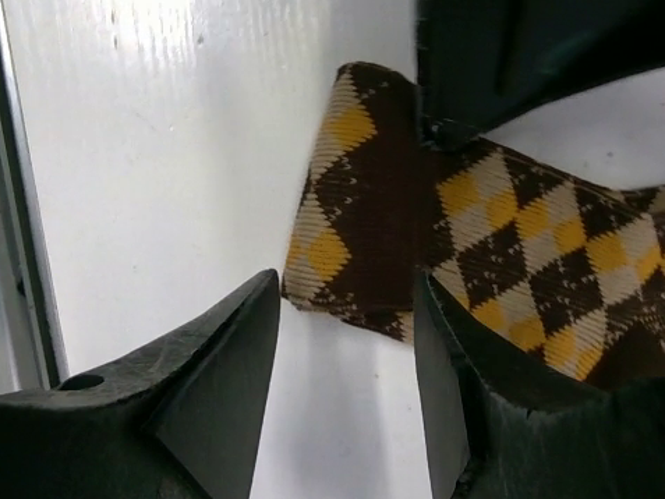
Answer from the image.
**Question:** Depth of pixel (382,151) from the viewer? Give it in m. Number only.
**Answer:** 0.16

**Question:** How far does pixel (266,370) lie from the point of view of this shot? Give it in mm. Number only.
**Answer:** 139

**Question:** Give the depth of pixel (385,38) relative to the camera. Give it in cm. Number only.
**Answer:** 18

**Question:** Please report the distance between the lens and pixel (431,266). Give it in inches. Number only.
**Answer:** 7

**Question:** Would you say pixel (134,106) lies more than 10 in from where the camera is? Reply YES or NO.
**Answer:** NO

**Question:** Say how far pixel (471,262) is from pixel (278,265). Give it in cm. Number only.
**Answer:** 7

